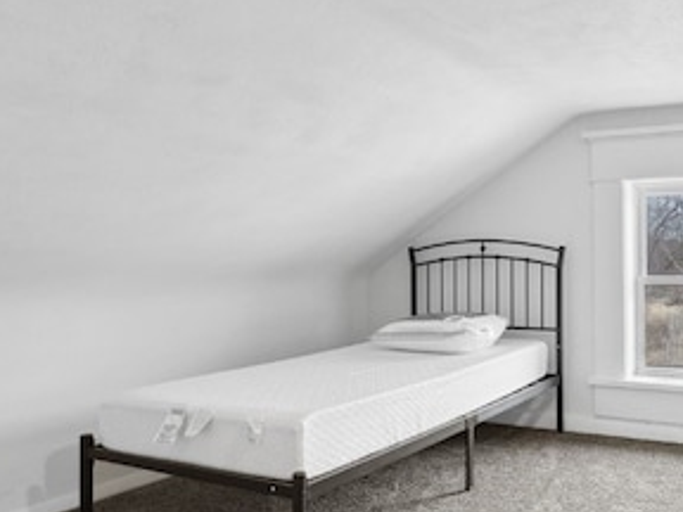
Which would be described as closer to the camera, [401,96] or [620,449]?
[401,96]

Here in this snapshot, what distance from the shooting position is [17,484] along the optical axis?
11.0 ft

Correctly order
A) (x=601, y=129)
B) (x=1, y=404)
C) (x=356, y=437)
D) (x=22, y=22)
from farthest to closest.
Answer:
(x=601, y=129)
(x=1, y=404)
(x=356, y=437)
(x=22, y=22)

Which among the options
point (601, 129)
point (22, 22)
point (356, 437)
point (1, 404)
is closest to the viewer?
point (22, 22)

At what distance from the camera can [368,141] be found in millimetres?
3413

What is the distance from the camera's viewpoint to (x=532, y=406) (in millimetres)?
4469

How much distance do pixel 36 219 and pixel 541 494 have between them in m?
2.26

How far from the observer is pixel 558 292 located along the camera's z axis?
4.31m

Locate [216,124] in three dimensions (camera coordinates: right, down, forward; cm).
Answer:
(-41, -45, 282)

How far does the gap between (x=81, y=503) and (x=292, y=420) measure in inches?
41.5

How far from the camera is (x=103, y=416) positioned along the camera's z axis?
3041mm

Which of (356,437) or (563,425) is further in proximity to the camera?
(563,425)

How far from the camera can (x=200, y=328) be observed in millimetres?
4096

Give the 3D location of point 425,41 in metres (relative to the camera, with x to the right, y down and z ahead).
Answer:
(0.31, -0.76, 2.76)

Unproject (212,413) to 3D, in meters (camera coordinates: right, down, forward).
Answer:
(-0.42, 0.54, 2.71)

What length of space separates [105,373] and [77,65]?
1.78m

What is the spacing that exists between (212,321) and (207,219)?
34.6 inches

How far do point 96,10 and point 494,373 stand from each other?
2.32 meters

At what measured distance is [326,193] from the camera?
3.74 m

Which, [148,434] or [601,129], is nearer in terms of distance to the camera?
[148,434]

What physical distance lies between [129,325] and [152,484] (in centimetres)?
76

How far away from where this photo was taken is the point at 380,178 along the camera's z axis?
385 cm

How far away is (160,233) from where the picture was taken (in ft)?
11.0
